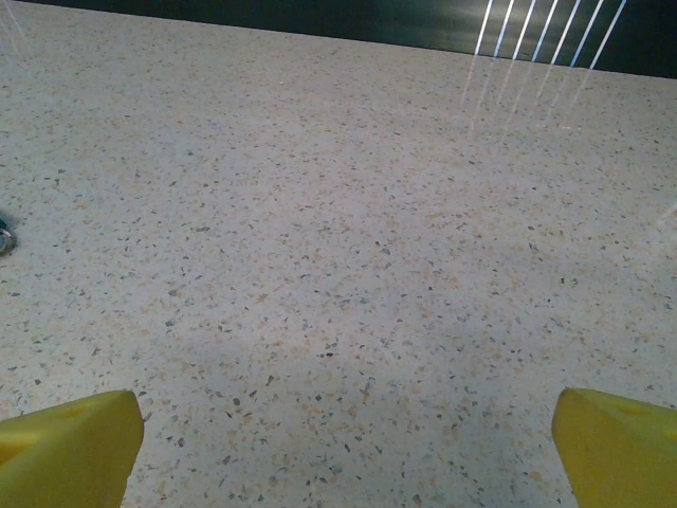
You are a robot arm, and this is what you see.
camera-to-spot at pixel (234,36) distance (cm): 40.7
camera-to-spot at pixel (160,146) distance (cm): 27.9
measured depth of the spot at pixel (372,330) (cm): 19.3
estimated depth of the spot at pixel (107,329) (cm): 18.6
distance between the spot at pixel (451,442) and the spot at pixel (107,329) (cm): 15.6
depth at the spot at pixel (451,442) (cm): 16.1
depth difference (the spot at pixel (456,166) farther than the spot at pixel (373,286)) (cm): 7.0
true distance the spot at pixel (373,286) to the spot at pixel (456,166) (cm): 12.1
